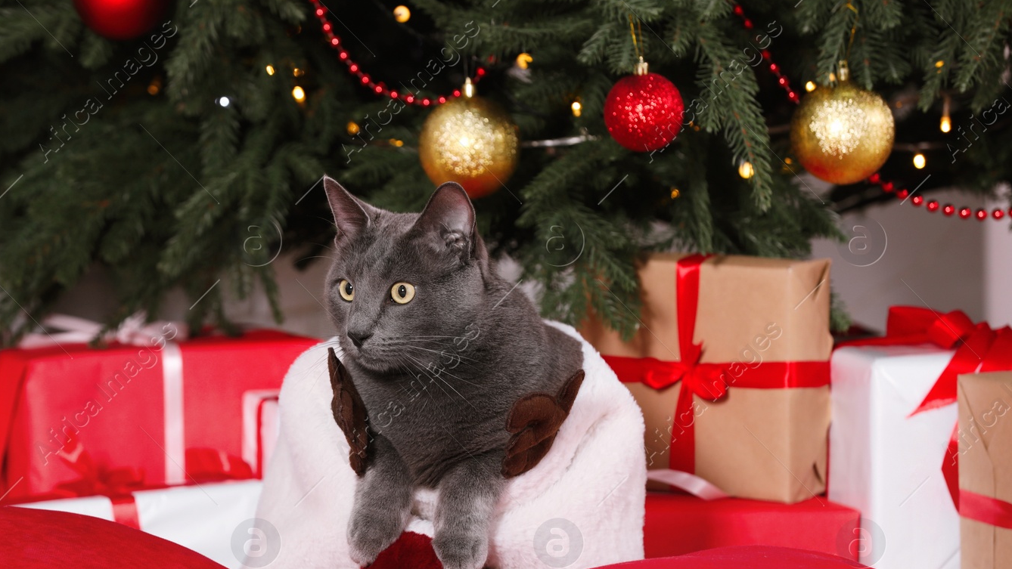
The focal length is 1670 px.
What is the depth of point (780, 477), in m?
1.607
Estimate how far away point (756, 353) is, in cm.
159.5
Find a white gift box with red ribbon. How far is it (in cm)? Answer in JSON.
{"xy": [181, 515], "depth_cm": 163.9}
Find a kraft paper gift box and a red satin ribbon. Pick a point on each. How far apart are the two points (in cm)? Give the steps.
Kraft paper gift box: at (731, 369), depth ≈ 160.8 cm
Red satin ribbon: at (707, 372), depth ≈ 161.4 cm
Difference in the image plane ≈ 2.2 cm
Depth difference = 161.4 - 160.8 = 0.6 cm
Total distance = sqrt(difference in the image plane^2 + depth difference^2) = sqrt(2.2^2 + 0.6^2) = 2.3 cm
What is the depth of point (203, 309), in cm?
183.3
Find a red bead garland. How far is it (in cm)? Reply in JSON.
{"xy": [876, 178], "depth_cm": 174.4}
